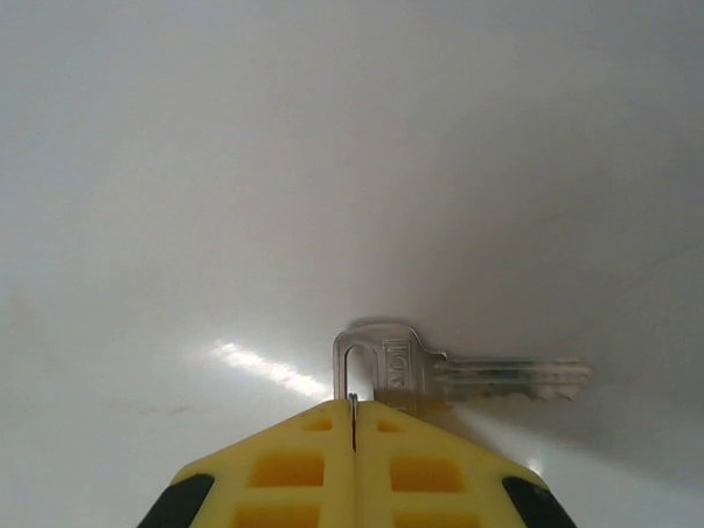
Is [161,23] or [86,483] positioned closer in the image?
[161,23]

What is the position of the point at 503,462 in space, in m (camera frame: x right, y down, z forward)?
(0.023, 0.030, 0.069)

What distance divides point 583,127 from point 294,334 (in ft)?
0.250

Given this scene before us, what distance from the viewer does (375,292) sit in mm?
104

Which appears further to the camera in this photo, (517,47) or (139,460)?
(139,460)

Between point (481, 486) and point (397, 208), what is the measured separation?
0.056 metres

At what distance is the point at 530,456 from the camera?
10.1 cm

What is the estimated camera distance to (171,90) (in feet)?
0.353

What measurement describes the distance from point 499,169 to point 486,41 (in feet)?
0.080

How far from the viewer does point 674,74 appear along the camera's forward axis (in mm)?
79

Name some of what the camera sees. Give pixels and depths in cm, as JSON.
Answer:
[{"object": "table", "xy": [328, 157], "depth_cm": 10.0}]

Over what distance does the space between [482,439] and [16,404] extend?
5.68 inches

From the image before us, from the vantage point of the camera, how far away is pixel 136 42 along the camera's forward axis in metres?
0.107

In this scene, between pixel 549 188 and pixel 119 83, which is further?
pixel 119 83

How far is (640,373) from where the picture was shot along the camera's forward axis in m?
0.091

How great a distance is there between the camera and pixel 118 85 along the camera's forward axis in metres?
0.111

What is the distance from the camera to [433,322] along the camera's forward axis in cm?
10.1

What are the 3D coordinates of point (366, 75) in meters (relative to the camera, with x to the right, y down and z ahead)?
(0.003, -0.039, 0.094)
